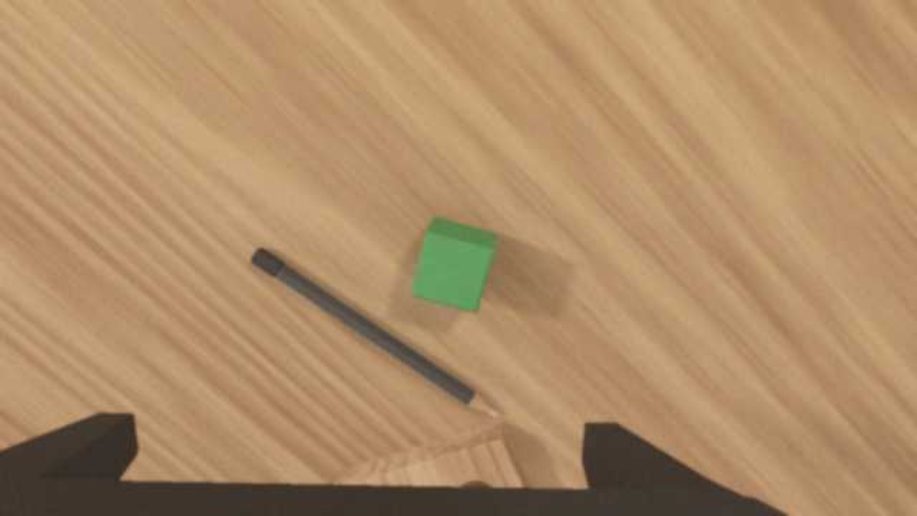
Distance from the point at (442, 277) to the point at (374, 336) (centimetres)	5.0
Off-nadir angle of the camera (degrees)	18
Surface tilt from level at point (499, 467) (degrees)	0
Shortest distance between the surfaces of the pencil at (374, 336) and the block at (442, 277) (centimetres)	2.9
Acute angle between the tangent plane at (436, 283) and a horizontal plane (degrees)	0
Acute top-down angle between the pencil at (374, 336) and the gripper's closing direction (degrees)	34
